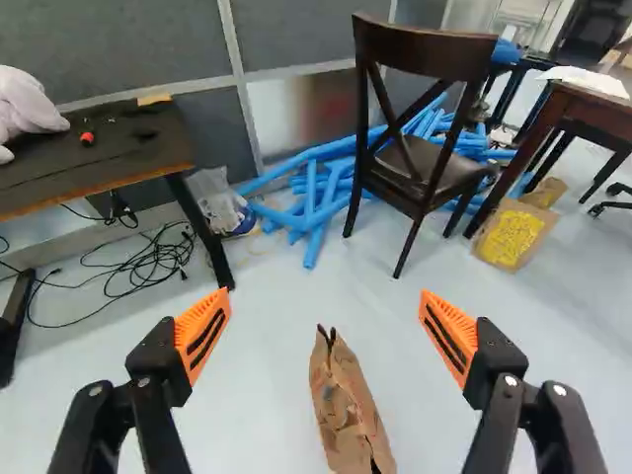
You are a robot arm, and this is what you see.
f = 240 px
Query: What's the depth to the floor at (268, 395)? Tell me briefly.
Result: 83.6 cm.
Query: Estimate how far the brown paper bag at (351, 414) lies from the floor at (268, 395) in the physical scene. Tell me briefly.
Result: Roughly 41.3 cm.
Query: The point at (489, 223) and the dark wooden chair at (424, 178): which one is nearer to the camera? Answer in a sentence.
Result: The dark wooden chair at (424, 178) is closer.
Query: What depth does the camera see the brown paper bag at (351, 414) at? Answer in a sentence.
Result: That's 54.8 cm.
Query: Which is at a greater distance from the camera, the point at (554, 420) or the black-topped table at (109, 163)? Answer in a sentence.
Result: The more distant is the black-topped table at (109, 163).
